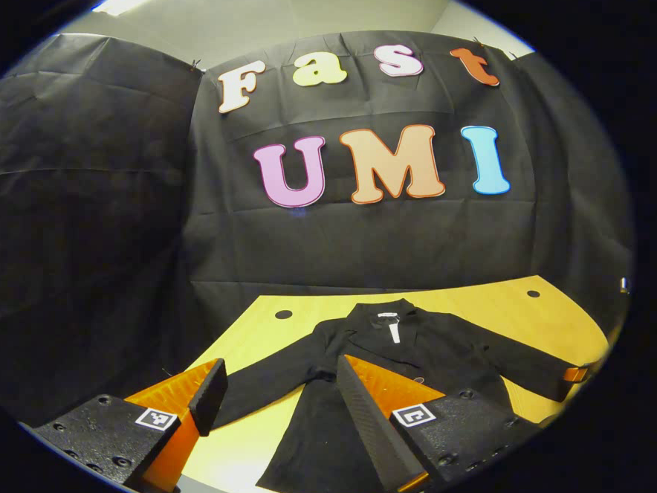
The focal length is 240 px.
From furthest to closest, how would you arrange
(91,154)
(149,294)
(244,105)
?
(244,105) > (149,294) > (91,154)

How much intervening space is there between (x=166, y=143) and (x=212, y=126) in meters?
0.237

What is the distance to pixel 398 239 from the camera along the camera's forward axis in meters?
0.802

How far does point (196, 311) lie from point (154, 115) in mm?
1011

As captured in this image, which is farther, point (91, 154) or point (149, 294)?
point (149, 294)

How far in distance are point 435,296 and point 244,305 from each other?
777mm

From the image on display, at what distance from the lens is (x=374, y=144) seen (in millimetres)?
735

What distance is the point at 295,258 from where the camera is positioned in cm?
89.9

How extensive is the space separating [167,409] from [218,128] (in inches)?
44.07

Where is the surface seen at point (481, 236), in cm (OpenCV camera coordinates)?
(57.1, -4.0, 73.4)

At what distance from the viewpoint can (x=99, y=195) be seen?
0.429 meters

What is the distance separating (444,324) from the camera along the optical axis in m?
0.458

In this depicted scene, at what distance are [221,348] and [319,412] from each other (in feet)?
0.968

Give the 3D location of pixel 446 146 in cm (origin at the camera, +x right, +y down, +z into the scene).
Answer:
(43.5, -38.6, 68.7)

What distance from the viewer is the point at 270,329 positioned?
0.541 meters

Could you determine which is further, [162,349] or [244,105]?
[244,105]

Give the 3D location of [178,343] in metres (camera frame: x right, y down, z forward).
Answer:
(-0.608, 0.474, 0.765)

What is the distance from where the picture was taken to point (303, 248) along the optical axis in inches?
34.87

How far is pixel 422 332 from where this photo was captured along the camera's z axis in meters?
0.436

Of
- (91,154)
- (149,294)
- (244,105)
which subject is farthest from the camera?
(244,105)

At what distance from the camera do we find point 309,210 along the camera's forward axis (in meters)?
0.849

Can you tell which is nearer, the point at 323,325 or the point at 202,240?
the point at 323,325

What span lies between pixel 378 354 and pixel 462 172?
2.329 ft
